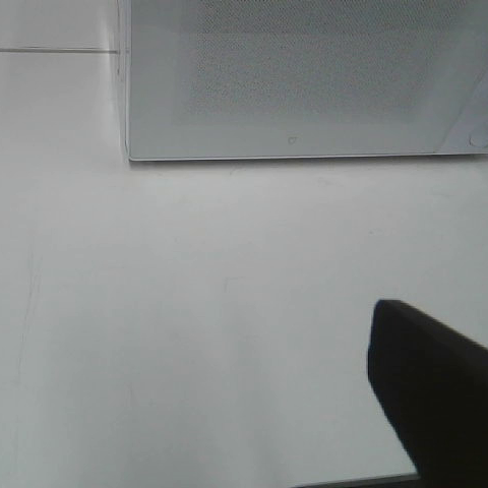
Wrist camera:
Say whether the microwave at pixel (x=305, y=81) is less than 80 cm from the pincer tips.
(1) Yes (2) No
1
